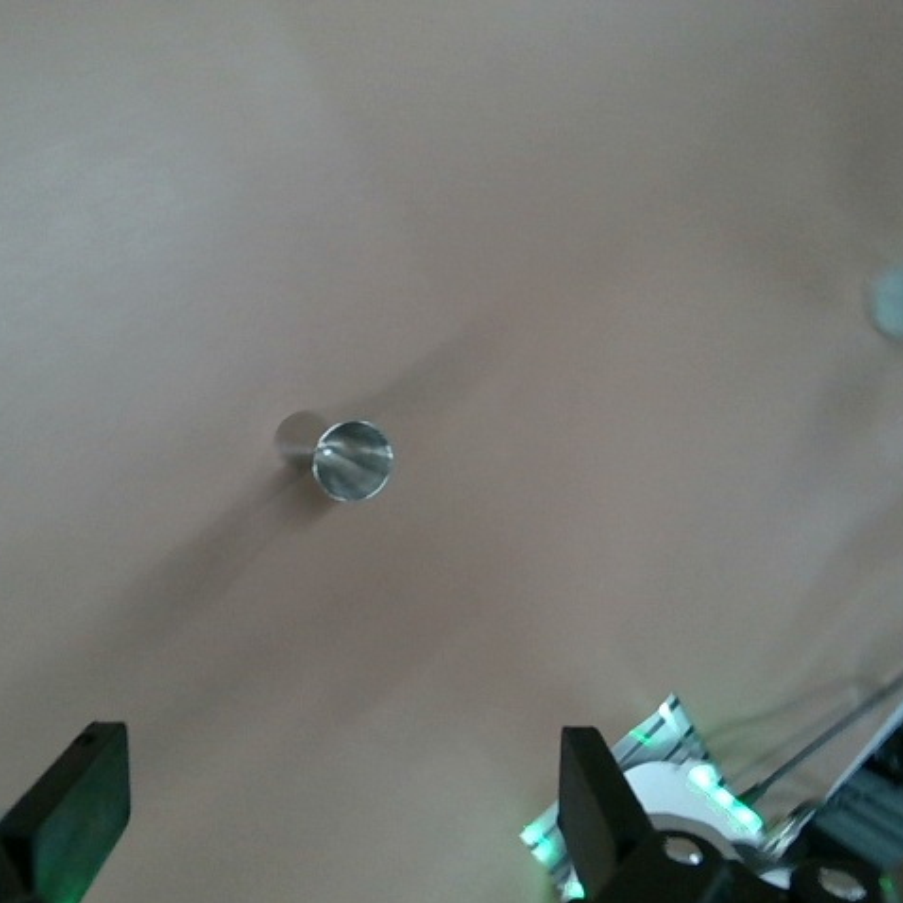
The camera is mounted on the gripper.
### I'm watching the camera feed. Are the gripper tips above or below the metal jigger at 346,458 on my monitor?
Below.

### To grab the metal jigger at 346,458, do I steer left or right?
Left.

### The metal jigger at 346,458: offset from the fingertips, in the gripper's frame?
17 millimetres to the left / 41 millimetres up / 263 millimetres forward.

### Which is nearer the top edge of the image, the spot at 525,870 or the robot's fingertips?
The robot's fingertips.

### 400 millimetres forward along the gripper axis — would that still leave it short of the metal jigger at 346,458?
No.

